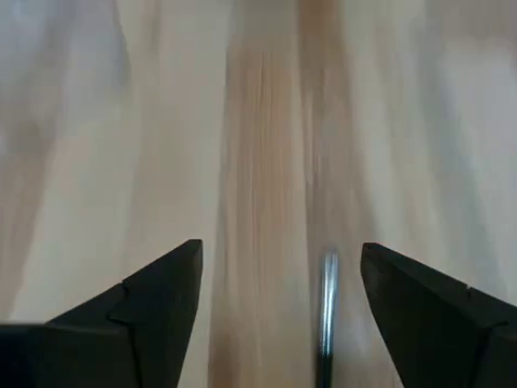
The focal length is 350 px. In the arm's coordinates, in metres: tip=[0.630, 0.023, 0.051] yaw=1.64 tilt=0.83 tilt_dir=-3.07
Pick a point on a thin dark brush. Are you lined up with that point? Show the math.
Thin dark brush: at (326, 312)
Spot straight below the gripper: (275, 292)
Offset right in the image ≈ 0.022 m
Offset up in the image ≈ -0.009 m
Image right, in the arm's axes = (cos(yaw), sin(yaw)) = (cos(1.64), sin(1.64)) = (-0.069, 0.998)
Image up, in the arm's axes = (-sin(yaw), cos(yaw)) = (-0.998, -0.069)
Move = offset right × image right + offset up × image up = 0.022 × (-0.069, 0.998) + (-0.009) × (-0.998, -0.069) = (0.007, 0.023) m
New position = tip + move = (0.630, 0.023) + (0.007, 0.023) = (0.637, 0.046) m
Distance to move = √(0.007² + 0.023²) = 0.024 m
Lined up (within 0.02 m)? 0.024 ≥ 0.02, so no
